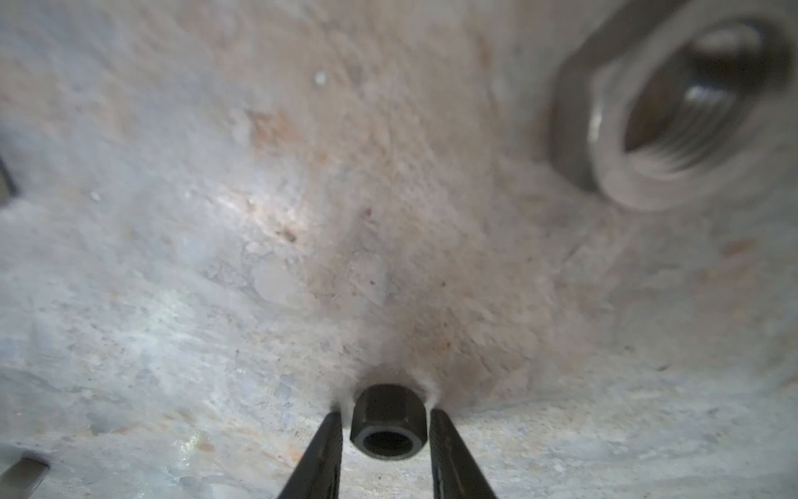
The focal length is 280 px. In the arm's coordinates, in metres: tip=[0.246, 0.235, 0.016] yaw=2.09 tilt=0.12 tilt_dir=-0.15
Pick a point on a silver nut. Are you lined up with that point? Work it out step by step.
Silver nut: pixel (673, 112)
Spot straight below the gripper: (381, 429)
Gap right in the image: about 0.046 m
Gap up in the image: about 0.089 m
Image right, in the arm's axes = (cos(yaw), sin(yaw)) = (cos(2.09), sin(2.09)) = (-0.496, 0.868)
Image up, in the arm's axes = (-sin(yaw), cos(yaw)) = (-0.868, -0.496)
Move = gap right * image right + gap up * image up = 0.046 * (-0.496, 0.868) + 0.089 * (-0.868, -0.496) = (-0.100, -0.004) m
Goal = tip + move = (0.246, 0.235) + (-0.100, -0.004) = (0.146, 0.231) m
Length of the move = sqrt((-0.100)^2 + (-0.004)^2) = 0.100 m
Lined up (within 0.02 m)? 0.100 >= 0.02, so no
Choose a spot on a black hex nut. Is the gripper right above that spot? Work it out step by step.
Black hex nut: pixel (385, 427)
Spot straight below the gripper: (381, 429)
Gap right in the image: about 0.002 m
Gap up in the image: about 0.013 m
Image right, in the arm's axes = (cos(yaw), sin(yaw)) = (cos(2.09), sin(2.09)) = (-0.496, 0.868)
Image up, in the arm's axes = (-sin(yaw), cos(yaw)) = (-0.868, -0.496)
Move = gap right * image right + gap up * image up = 0.002 * (-0.496, 0.868) + 0.013 * (-0.868, -0.496) = (-0.012, -0.005) m
Goal = tip + move = (0.246, 0.235) + (-0.012, -0.005) = (0.234, 0.230) m
Length of the move = sqrt((-0.012)^2 + (-0.005)^2) = 0.013 m
Lined up (within 0.02 m)? 0.013 < 0.02, so yes
